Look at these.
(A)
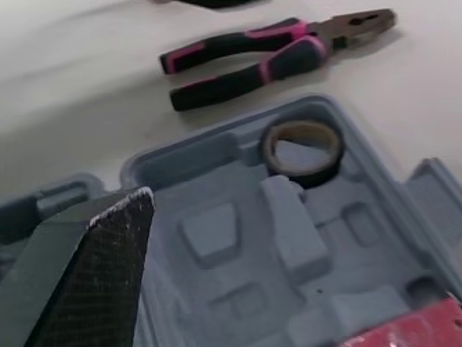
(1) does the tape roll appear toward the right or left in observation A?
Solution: Right
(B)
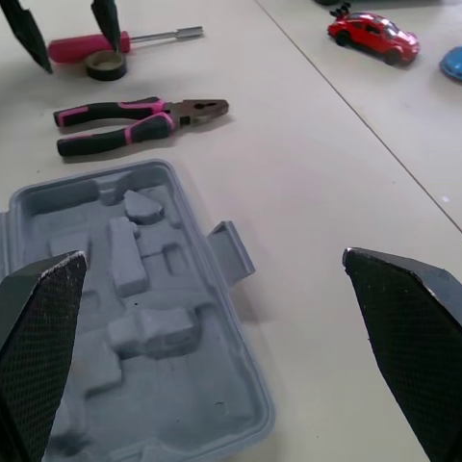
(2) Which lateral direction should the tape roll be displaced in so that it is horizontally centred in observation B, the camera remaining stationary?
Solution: Right
